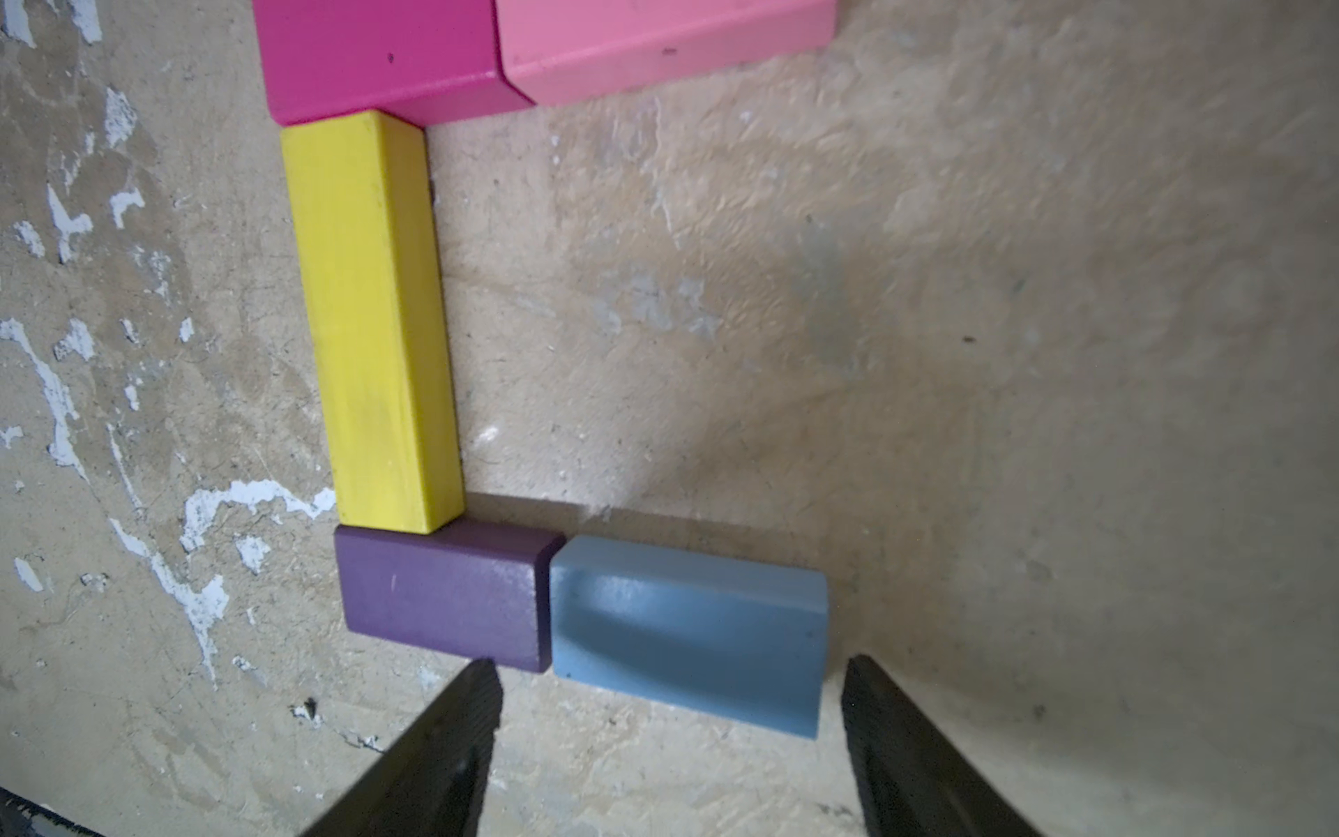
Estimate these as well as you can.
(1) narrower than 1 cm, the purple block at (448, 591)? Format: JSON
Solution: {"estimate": false}
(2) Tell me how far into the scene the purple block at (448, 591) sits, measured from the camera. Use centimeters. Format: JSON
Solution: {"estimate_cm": 11.6}
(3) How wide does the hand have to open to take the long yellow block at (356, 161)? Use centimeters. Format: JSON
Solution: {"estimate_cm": 3.1}
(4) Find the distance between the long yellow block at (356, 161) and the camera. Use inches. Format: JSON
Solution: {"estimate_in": 4.0}
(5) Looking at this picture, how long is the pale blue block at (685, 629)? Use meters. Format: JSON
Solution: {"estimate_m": 0.060}
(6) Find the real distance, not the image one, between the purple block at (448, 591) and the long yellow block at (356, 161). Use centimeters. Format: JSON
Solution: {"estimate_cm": 9.4}
